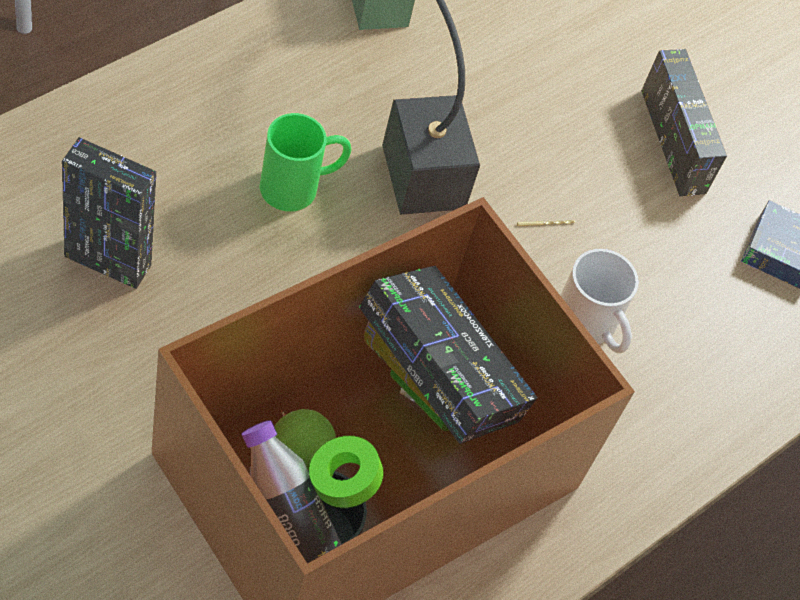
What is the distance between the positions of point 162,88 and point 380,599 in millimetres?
694

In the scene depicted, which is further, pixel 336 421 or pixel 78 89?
pixel 78 89

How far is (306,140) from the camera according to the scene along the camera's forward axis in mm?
1873

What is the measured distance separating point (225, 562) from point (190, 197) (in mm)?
462

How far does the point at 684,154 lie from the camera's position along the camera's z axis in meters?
1.966

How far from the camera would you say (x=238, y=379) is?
1.657 m

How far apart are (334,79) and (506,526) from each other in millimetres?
623

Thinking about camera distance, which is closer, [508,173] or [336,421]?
[336,421]

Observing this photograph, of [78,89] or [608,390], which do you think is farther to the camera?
[78,89]

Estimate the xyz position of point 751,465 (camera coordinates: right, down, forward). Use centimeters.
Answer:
(39.2, 18.5, 180.7)

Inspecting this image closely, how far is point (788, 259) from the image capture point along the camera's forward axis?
1928 mm

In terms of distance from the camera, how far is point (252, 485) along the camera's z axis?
1.456 m

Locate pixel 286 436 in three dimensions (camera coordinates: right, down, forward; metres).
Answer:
(-0.116, 0.140, 1.660)

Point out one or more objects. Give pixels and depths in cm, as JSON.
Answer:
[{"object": "bottle", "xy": [290, 492], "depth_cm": 151.3}, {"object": "box", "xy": [683, 122], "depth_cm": 196.0}]

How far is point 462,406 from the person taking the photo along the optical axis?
5.112 ft

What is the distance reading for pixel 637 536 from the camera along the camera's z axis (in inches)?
68.41

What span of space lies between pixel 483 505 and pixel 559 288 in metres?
0.390

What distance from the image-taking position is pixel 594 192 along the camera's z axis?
1.976 metres
